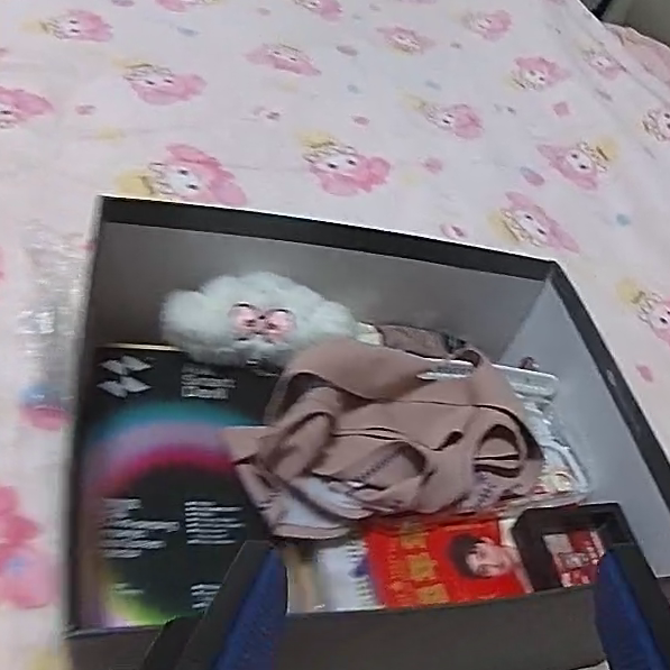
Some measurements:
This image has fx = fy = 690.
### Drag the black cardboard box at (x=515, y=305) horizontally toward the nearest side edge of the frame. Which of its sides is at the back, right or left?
left

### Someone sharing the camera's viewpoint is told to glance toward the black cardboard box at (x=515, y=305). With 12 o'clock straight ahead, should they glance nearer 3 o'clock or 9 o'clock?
3 o'clock

